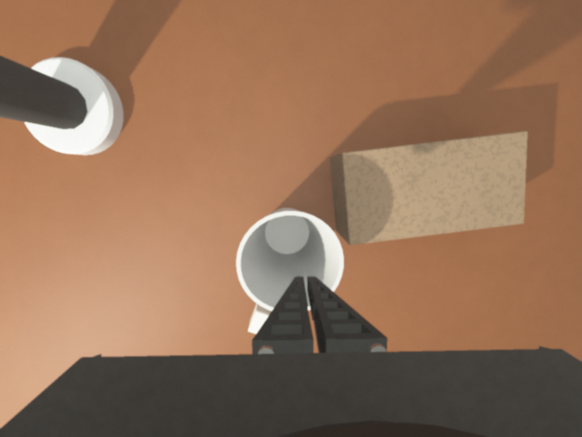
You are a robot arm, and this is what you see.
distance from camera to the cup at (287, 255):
30.1 centimeters
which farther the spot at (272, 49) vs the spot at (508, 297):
The spot at (508, 297)
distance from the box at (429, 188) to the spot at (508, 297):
21.8 centimeters
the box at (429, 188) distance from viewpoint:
23.8 centimeters
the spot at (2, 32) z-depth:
25.9 centimeters
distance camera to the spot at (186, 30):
26.4 centimeters
